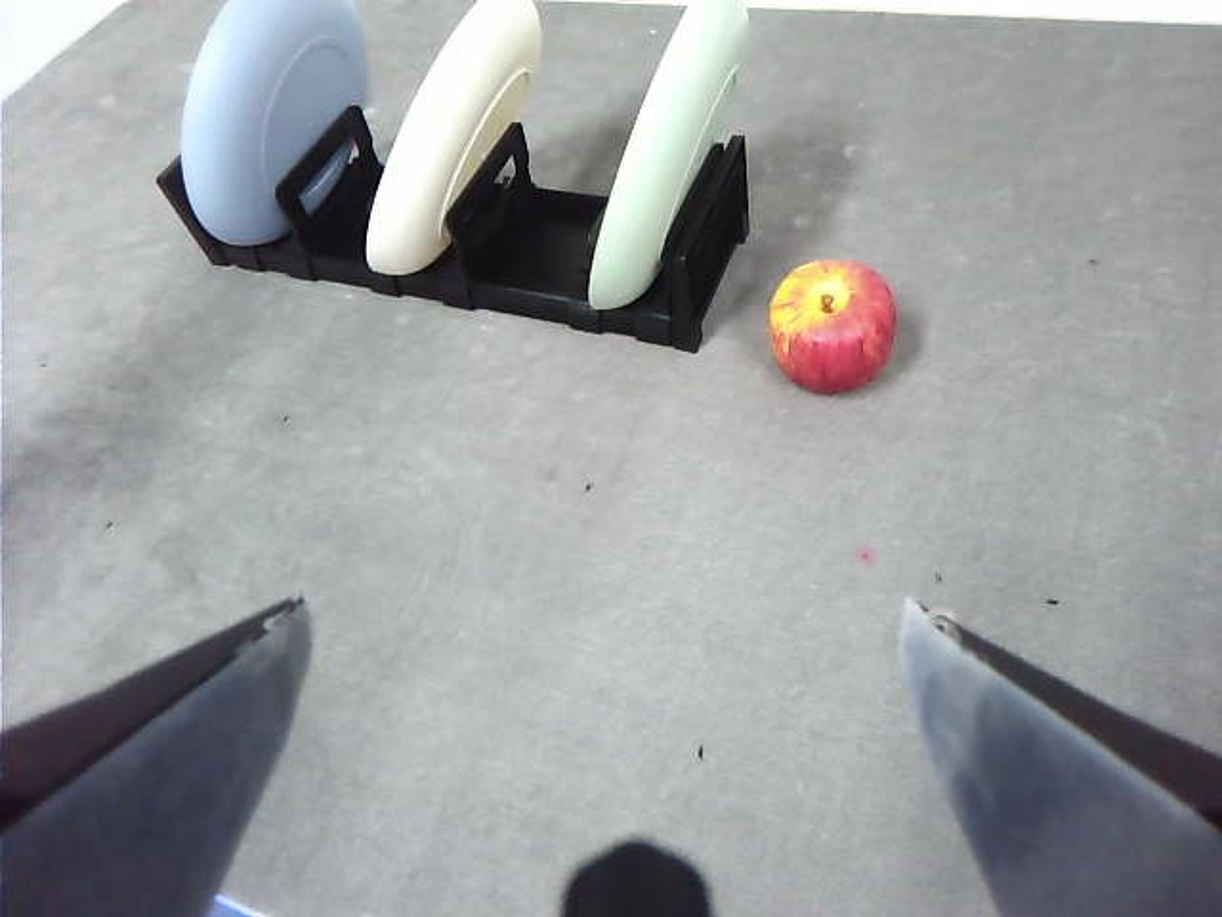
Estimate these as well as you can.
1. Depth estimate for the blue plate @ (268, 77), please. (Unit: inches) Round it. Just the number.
20
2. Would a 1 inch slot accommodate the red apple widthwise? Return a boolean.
false
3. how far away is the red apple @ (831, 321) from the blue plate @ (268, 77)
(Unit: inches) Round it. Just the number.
14
